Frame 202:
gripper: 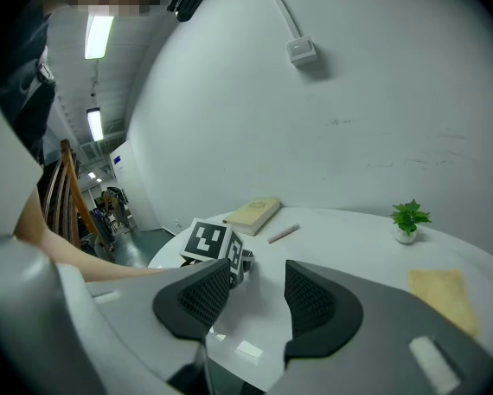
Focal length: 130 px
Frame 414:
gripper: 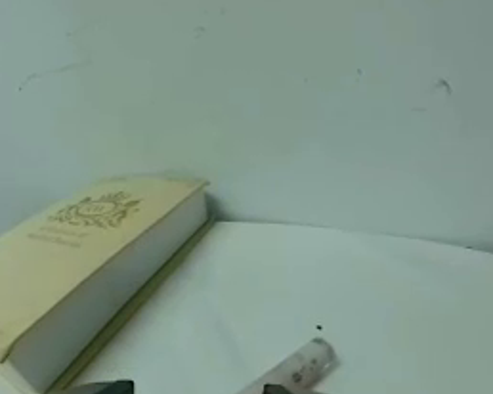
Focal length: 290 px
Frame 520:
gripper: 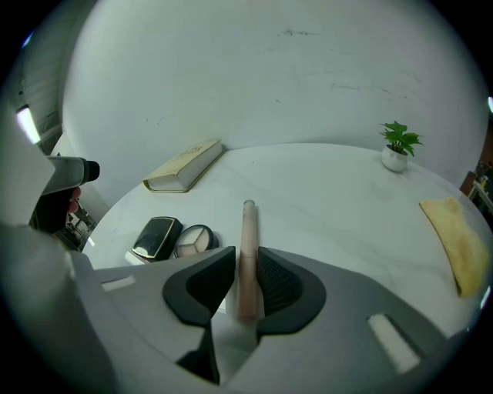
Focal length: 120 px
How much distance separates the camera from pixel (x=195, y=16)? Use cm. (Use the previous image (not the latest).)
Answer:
23.0 cm.
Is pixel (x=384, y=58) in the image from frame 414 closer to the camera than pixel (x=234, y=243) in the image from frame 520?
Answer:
No.
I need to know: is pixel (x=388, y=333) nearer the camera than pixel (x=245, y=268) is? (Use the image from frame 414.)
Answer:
Yes.
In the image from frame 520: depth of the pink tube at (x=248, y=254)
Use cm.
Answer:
11.1 cm.
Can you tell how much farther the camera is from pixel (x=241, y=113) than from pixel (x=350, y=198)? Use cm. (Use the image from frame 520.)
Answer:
16.9 cm.
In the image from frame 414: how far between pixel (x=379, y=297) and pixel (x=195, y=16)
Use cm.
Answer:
26.0 cm.
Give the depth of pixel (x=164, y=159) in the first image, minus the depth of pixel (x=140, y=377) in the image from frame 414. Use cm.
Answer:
106.9 cm.
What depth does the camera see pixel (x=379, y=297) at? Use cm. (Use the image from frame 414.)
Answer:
18.5 cm.
